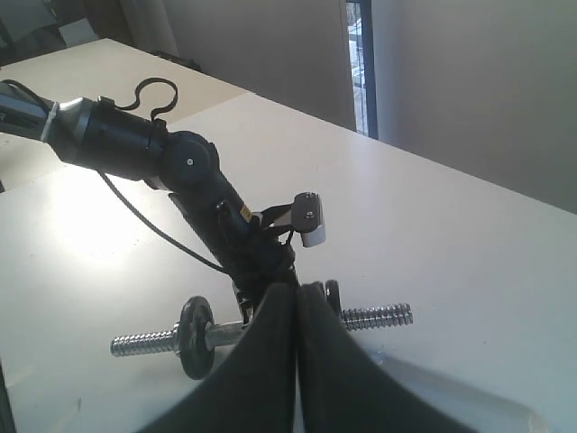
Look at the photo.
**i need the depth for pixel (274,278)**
Roughly 445 mm.

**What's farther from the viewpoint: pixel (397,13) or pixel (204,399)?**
Pixel (397,13) is the farther one.

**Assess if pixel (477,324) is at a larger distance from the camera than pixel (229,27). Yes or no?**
No

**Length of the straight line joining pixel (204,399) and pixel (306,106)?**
About 1541 mm, straight-line.

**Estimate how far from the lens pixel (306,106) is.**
Somewhere near 1567 mm.

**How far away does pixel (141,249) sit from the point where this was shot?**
Its depth is about 726 mm.

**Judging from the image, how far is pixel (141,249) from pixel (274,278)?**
approx 360 mm

